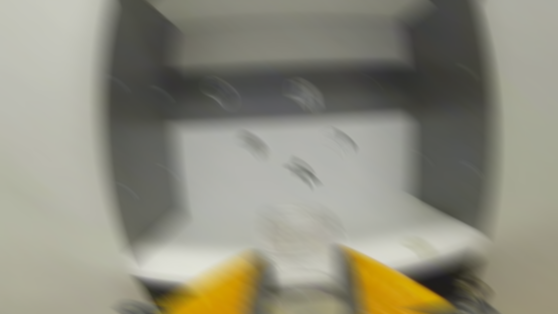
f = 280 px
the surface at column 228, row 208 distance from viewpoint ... 58 centimeters.
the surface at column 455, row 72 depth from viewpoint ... 36 centimeters.
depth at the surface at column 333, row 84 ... 54 centimeters.
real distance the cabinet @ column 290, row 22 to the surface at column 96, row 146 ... 46 centimeters.
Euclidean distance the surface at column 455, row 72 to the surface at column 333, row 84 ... 25 centimeters.
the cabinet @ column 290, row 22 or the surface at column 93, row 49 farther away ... The cabinet @ column 290, row 22.
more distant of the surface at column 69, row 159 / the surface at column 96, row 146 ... The surface at column 96, row 146.
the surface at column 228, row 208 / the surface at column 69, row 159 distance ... 40 centimeters.
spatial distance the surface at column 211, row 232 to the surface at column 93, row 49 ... 39 centimeters.
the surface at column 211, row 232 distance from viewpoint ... 49 centimeters.
